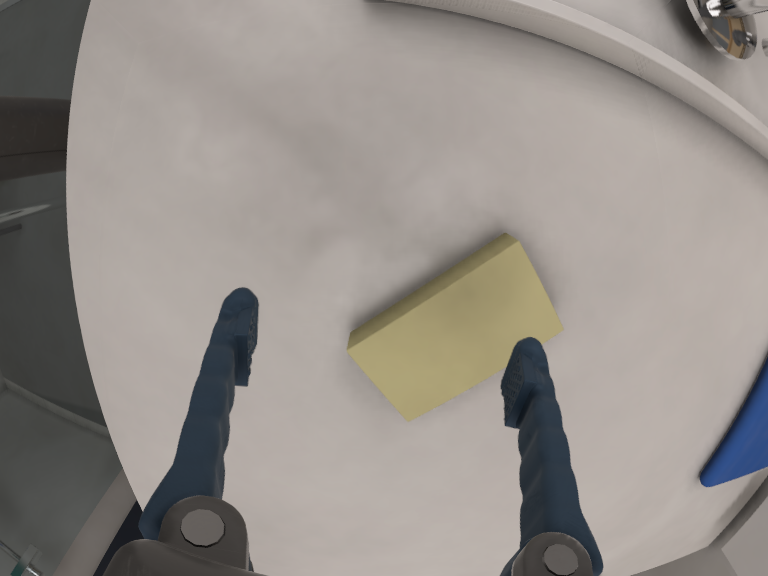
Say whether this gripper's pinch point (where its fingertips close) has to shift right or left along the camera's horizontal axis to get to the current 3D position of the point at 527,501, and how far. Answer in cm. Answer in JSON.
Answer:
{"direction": "right", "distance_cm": 4.4}

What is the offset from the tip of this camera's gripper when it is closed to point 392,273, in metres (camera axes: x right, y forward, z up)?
(0.005, 0.088, 0.037)

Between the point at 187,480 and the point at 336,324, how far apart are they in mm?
212

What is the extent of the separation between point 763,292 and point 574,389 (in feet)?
0.965

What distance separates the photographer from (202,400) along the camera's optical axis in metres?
0.094

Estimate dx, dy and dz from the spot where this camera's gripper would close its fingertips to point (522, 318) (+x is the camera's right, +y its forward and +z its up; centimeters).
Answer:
(9.6, 6.7, 0.5)

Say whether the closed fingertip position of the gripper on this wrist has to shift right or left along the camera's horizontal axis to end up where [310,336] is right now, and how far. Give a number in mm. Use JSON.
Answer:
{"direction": "left", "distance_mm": 59}

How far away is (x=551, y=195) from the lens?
9.52 inches

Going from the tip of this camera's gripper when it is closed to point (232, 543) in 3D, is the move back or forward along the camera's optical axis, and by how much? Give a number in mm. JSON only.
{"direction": "back", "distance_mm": 122}

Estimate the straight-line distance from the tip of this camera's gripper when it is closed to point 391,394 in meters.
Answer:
0.103

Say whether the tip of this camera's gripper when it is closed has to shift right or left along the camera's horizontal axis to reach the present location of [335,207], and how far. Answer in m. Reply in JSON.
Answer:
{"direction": "left", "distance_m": 0.035}

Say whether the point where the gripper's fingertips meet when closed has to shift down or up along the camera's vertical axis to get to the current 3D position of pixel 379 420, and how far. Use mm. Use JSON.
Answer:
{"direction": "down", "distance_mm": 91}

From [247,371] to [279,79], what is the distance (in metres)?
0.196

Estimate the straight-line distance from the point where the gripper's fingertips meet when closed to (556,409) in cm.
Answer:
8.6

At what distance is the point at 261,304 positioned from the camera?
0.272 metres

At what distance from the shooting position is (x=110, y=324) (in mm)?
282

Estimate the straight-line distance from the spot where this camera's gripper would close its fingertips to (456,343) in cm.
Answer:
9.0

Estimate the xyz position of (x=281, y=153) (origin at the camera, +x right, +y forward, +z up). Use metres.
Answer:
(-0.071, 0.234, 0.094)

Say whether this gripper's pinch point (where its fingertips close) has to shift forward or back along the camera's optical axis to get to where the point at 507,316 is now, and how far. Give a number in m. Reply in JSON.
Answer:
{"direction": "forward", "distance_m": 0.067}

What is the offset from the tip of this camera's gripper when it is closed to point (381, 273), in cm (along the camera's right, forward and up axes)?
(-0.3, 8.8, 3.7)
